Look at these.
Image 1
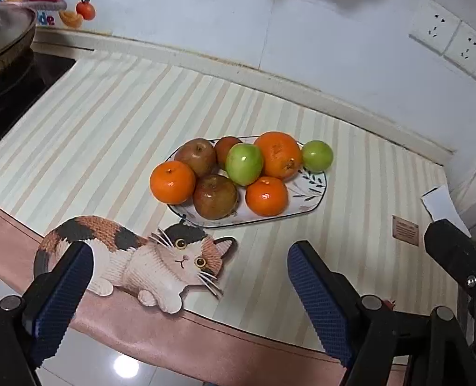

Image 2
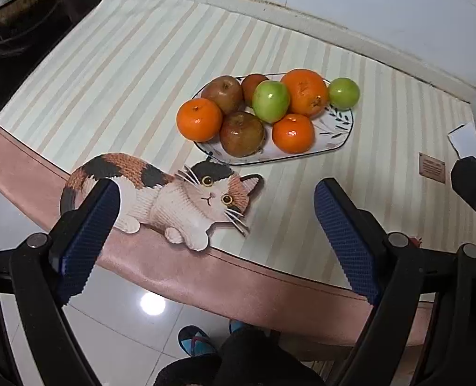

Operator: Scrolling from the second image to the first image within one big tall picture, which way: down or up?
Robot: up
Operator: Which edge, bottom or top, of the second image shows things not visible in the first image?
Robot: bottom
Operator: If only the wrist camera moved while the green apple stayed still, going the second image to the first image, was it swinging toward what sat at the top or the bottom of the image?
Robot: the top
